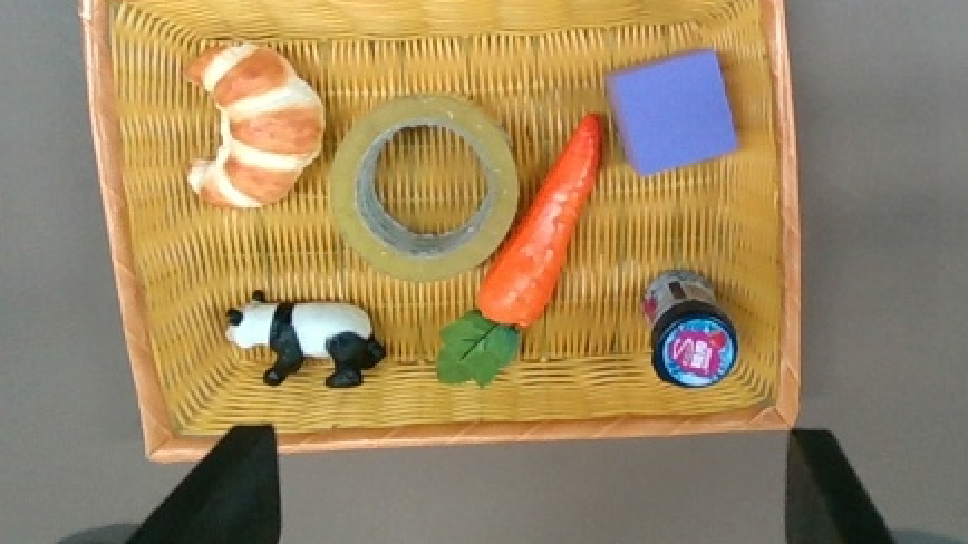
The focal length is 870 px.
1. Would a photo of the basket @ [518, 39] taken from the same distance as one of the tape @ [409, 255] show it smaller? Answer in JSON.
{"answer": "no"}
2. Is the arm less likely to bump nearby things while moving the tape @ [409, 255] than while moving the basket @ [518, 39]? Answer in JSON.
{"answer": "yes"}
